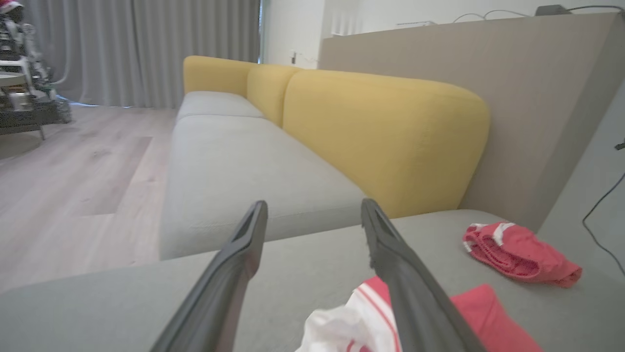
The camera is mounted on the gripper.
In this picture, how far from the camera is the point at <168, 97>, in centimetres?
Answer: It's roughly 274.2 centimetres from the lens.
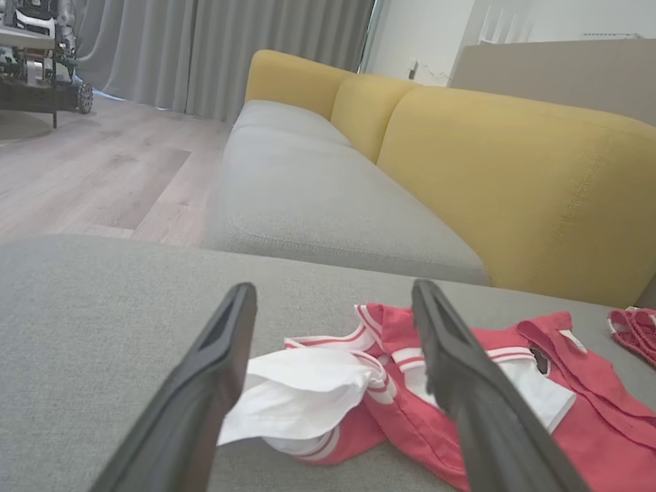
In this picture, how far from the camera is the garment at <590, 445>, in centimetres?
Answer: It's roughly 31.2 centimetres from the lens.
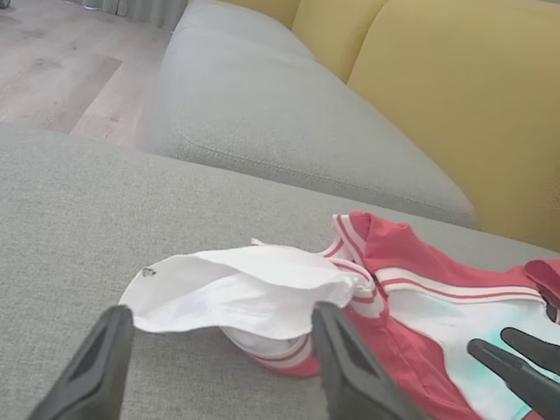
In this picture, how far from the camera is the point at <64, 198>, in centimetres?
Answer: It's roughly 33.3 centimetres from the lens.
